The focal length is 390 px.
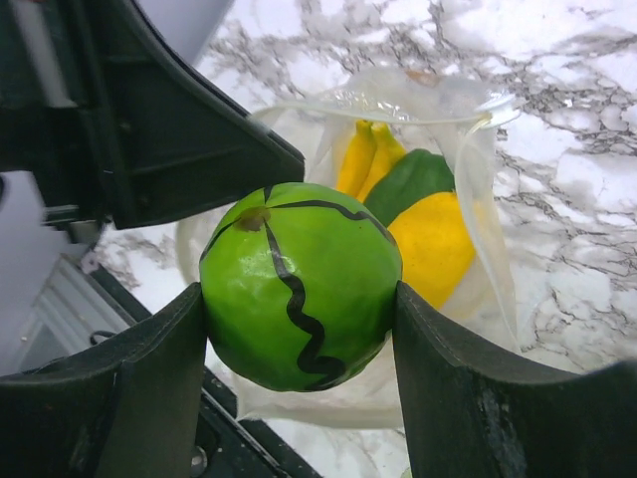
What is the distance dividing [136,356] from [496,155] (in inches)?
13.77

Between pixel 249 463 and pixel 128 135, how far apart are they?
0.357 metres

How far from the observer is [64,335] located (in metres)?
0.548

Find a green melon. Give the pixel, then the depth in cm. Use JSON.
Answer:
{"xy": [299, 283], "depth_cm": 11.4}

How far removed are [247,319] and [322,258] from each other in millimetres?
29

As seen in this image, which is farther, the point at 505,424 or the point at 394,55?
the point at 394,55

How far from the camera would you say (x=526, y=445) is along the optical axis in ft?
0.181

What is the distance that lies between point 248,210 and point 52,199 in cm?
7.0

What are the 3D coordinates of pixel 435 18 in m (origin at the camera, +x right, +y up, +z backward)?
(0.121, 0.235, -0.409)

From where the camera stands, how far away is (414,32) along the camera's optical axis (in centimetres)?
41.6

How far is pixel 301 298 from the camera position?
4.51 inches

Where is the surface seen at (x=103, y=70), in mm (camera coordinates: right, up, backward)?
(-71, 55, -125)

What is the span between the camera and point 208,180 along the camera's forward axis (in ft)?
0.555

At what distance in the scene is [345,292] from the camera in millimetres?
119

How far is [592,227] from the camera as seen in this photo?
12.09 inches

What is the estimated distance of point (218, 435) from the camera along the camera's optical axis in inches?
16.08

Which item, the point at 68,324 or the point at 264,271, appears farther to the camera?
the point at 68,324

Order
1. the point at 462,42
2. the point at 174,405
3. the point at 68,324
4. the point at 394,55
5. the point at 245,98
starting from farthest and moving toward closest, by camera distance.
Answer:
1. the point at 68,324
2. the point at 245,98
3. the point at 394,55
4. the point at 462,42
5. the point at 174,405
